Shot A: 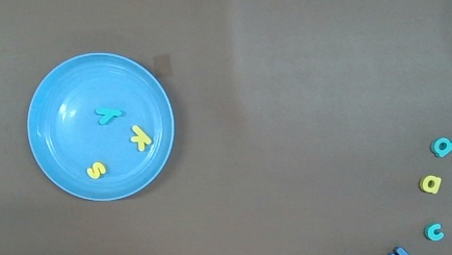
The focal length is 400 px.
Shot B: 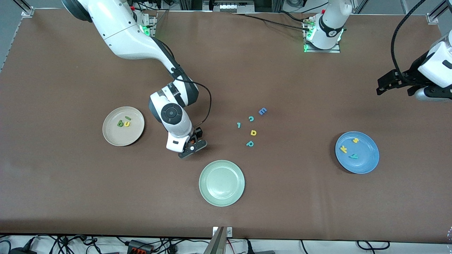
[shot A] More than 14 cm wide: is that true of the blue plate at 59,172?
yes
